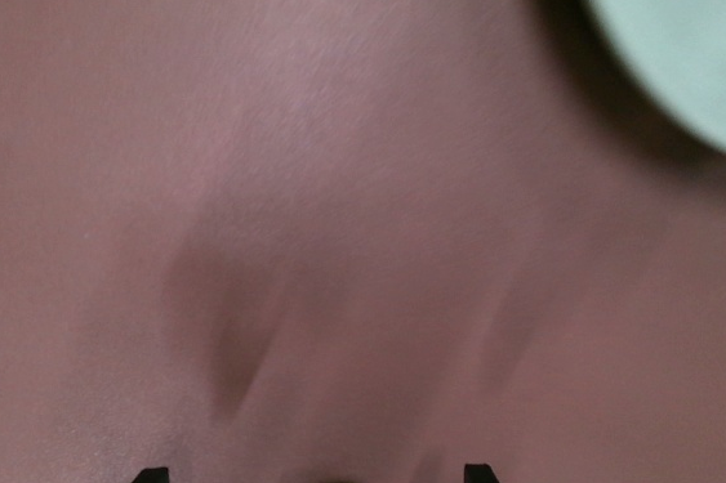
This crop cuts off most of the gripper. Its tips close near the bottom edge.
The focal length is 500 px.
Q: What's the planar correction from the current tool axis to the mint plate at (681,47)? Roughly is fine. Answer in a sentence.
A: To center the mint plate at (681,47) on the tool axis, the gripper moves 12 cm right and 14 cm up.
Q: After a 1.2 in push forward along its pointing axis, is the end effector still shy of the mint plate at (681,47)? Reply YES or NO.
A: NO
